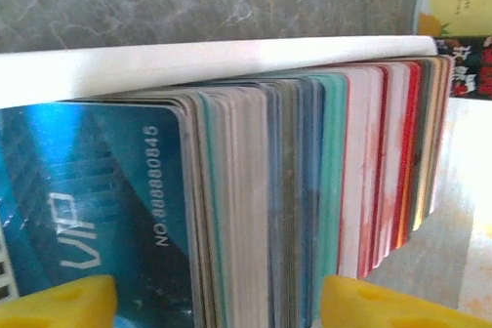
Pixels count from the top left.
After exchanging the two side halves of this picture, would the left half contain the bright blue card near (89, 184)? no
Right or left: which direction should I push the white slotted tray near (147, 65) to close its gap with the photo's centre line? right
If I drag the bright blue card near (89, 184) straight toward the credit cards near (293, 173), which way does it move in the image, left or right? right
